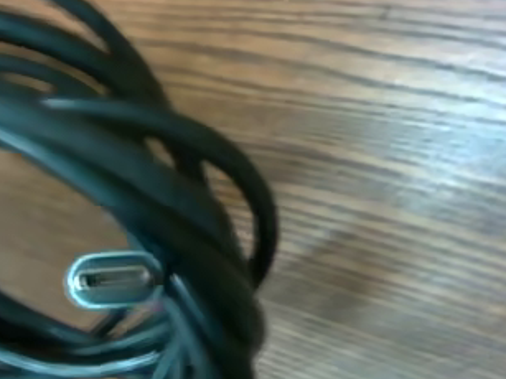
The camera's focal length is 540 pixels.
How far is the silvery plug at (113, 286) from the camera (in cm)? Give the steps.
True size ≈ 1.1 cm
Endpoints: (111, 253), (115, 309)
Apparent size = √((115 - 111)² + (309 - 253)²) = 56 px
Depth = focal length × true size / apparent size = 540 × 1.1 / 56 = 10.6 cm
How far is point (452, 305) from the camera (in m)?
0.179
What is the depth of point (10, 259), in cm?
26.1
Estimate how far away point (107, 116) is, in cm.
9.2
